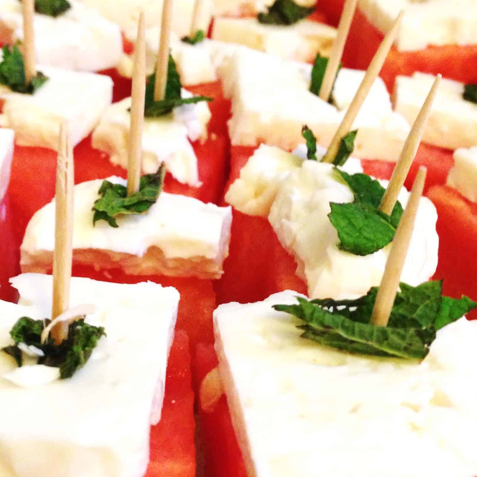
Do you know how wide the wooden toothpick located at (62, 231) is? 0.2cm
Looking at this picture, how long is the chopped mint garnish located at (380, 339)? 2.6cm
How much distance separates the camera from the white cheese block located at (360, 416)? 15.7cm
